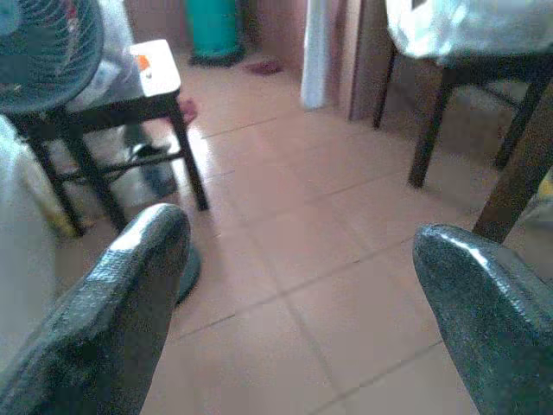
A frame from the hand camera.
What distance is point (182, 226) from the camera at?
1. 0.061 meters
2. 0.138 meters
3. 0.092 meters
4. 0.041 meters
-> 3
What distance is point (97, 107) from the camera at?
1. 0.809 meters
2. 0.492 meters
-> 1
What distance is point (430, 129) from the camera at?
1. 1.047 meters
2. 5.710 meters
3. 3.244 meters
4. 1.843 meters
-> 1
What distance is point (376, 234) from the camera at?
1. 0.405 meters
2. 1.045 meters
3. 0.650 meters
-> 2
